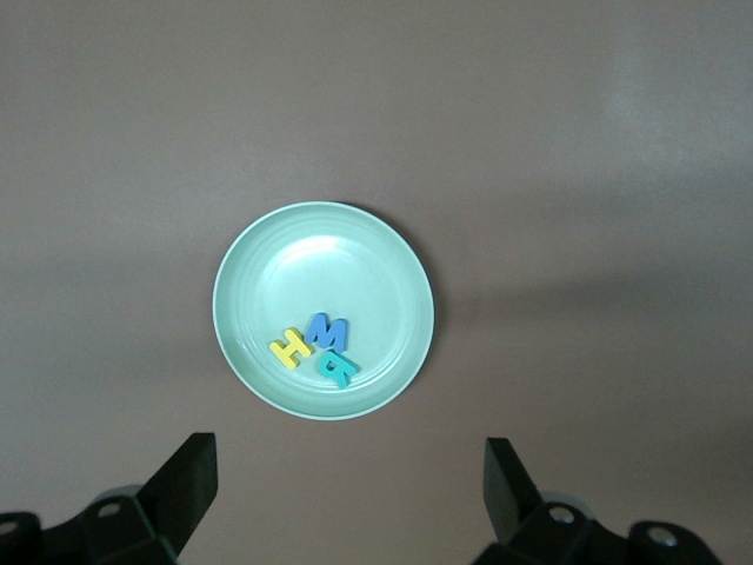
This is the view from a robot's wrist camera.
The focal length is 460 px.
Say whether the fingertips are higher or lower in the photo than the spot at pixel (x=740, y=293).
Lower
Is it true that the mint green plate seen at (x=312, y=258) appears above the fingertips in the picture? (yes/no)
Yes
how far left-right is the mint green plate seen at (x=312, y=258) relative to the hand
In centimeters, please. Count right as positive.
-5.2
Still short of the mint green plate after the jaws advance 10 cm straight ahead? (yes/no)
Yes
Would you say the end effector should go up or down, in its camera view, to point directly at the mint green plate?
up
